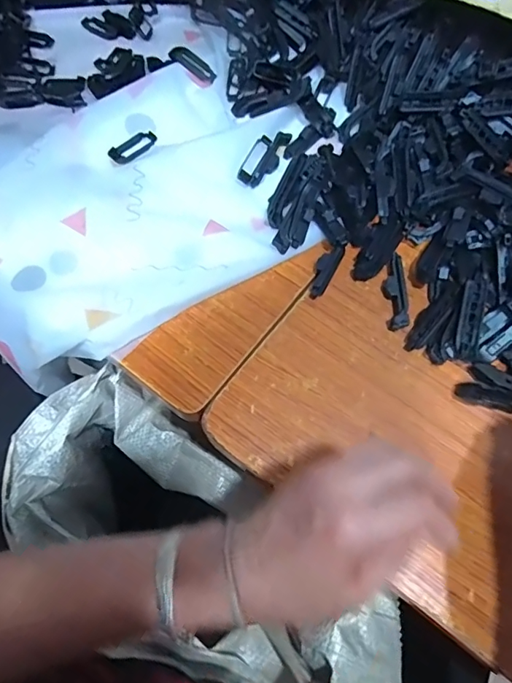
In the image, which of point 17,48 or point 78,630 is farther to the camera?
point 17,48

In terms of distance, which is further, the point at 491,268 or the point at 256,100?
the point at 256,100

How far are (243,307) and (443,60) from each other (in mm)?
313

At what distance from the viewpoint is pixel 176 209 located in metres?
0.45

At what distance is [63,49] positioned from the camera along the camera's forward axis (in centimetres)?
58.2

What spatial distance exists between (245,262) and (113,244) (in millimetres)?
124

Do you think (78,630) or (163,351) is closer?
(78,630)

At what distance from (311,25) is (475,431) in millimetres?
473

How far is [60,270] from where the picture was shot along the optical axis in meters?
0.45

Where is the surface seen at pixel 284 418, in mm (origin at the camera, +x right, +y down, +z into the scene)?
(24, 65, 398)

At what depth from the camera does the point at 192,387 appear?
409 millimetres

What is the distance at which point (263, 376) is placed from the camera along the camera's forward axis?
41.3cm

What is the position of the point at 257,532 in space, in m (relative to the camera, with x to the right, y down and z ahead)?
(0.001, 0.110, 0.273)

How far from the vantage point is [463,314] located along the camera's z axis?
40.6 cm

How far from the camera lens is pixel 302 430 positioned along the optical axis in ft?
1.29

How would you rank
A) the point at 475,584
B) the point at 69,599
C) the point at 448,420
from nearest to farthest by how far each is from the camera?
1. the point at 69,599
2. the point at 475,584
3. the point at 448,420

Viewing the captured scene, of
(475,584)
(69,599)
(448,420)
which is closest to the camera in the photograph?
(69,599)

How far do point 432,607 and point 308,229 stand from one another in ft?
1.08

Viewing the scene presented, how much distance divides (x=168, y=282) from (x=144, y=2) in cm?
39.4

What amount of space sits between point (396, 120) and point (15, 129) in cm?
39.7

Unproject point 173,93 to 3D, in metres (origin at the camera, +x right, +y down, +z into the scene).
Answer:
(-0.089, -0.269, 0.516)

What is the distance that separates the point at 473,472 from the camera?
1.237ft

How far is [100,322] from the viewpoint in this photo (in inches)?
16.35
